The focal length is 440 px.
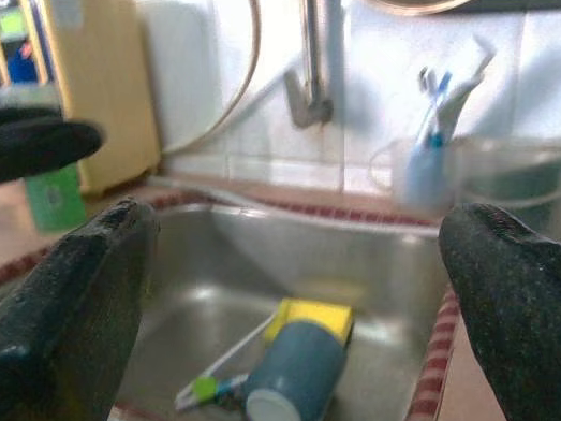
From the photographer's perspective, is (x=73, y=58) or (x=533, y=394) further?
(x=73, y=58)

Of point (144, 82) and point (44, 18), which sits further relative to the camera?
point (144, 82)

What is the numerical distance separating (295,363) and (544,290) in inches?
14.72

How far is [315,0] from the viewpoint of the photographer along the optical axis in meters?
0.506

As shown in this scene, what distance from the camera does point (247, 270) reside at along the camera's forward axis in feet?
1.971

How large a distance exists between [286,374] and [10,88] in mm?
425

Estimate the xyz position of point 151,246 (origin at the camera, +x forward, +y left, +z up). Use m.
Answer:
(0.097, 0.029, -0.008)

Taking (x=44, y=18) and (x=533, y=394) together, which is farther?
(x=44, y=18)

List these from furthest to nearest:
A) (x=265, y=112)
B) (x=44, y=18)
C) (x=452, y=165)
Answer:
(x=265, y=112) → (x=44, y=18) → (x=452, y=165)

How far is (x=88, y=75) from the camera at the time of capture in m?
0.558

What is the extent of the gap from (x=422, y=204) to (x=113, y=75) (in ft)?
1.472

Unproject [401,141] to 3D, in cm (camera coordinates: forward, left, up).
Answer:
(49.9, -13.9, 8.0)

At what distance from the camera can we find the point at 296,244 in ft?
1.796

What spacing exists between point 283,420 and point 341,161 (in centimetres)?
32.8

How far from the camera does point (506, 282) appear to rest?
0.074 meters

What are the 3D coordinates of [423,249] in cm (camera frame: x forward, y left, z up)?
(45.3, -14.7, -4.0)

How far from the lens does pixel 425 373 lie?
0.897 feet

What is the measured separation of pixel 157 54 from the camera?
668mm

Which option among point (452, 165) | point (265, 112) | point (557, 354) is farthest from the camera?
point (265, 112)

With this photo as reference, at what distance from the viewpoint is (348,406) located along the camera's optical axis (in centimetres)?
44.3

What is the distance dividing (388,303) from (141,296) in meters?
0.454

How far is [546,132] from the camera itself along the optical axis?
45.6 cm

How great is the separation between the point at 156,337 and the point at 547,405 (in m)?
0.563
